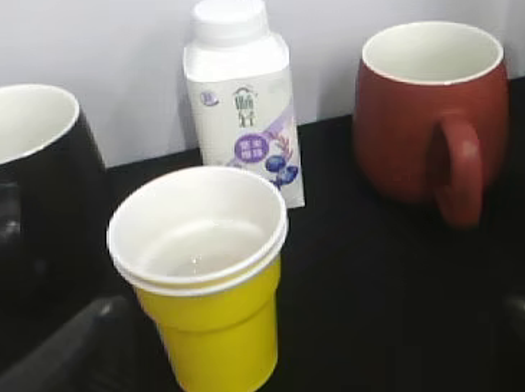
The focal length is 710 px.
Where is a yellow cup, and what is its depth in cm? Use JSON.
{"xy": [196, 239], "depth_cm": 30.3}
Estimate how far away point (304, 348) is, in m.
0.320
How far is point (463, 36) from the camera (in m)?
0.411
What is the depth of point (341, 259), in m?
0.365
